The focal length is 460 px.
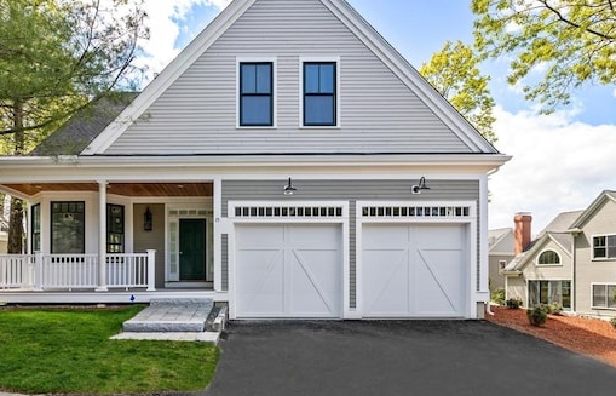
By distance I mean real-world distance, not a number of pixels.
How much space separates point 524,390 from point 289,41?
28.0 ft

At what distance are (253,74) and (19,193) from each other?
748 centimetres

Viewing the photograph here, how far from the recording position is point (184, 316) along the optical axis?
874 centimetres

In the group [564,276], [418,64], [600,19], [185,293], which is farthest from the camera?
[564,276]

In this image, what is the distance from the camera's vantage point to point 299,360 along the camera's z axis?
23.2 ft

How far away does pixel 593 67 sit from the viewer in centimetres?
1317

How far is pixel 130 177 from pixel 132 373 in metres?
5.40

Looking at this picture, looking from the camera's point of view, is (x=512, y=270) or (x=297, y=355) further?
(x=512, y=270)

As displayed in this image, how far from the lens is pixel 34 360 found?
6398mm

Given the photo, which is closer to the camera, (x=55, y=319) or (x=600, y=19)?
(x=55, y=319)

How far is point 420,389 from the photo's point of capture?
19.7ft

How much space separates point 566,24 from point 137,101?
38.5 feet

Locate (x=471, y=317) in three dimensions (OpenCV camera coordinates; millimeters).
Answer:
(3608, 2647, 10317)

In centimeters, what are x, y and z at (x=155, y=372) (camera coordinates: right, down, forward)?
(-203, 231, 606)

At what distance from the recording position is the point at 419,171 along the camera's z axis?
10363 mm

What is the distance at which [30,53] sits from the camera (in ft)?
23.2

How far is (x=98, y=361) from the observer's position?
6.38m

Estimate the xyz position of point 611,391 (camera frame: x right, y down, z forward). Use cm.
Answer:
(396, 252, 616)

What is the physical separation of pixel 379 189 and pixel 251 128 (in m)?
3.29

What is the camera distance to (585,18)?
12.5m

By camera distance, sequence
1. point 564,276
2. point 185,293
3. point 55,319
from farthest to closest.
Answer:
point 564,276 → point 185,293 → point 55,319

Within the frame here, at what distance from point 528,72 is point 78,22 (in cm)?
1238
